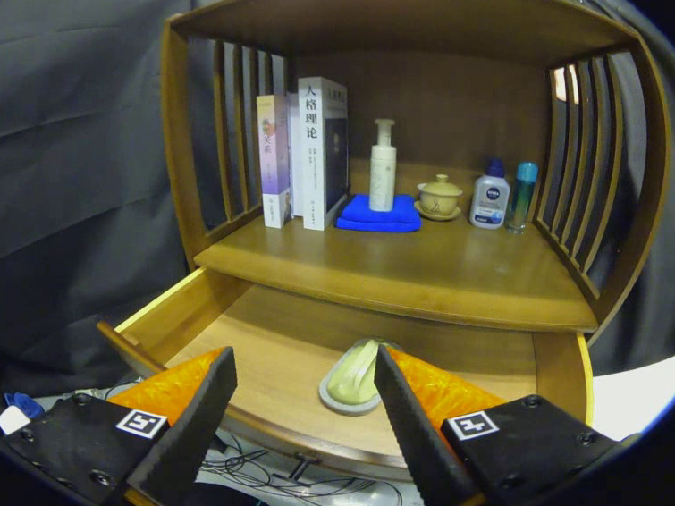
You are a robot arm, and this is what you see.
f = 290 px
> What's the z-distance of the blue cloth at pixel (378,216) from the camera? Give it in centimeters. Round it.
44 centimeters.
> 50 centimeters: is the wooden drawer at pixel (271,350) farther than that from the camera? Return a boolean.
False
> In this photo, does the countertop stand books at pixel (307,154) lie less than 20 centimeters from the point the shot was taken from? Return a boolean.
False
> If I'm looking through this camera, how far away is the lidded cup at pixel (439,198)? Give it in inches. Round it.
18 inches.
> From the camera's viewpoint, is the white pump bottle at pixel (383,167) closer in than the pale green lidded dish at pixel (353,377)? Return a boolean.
False
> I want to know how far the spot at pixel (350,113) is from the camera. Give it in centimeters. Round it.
50 centimeters.
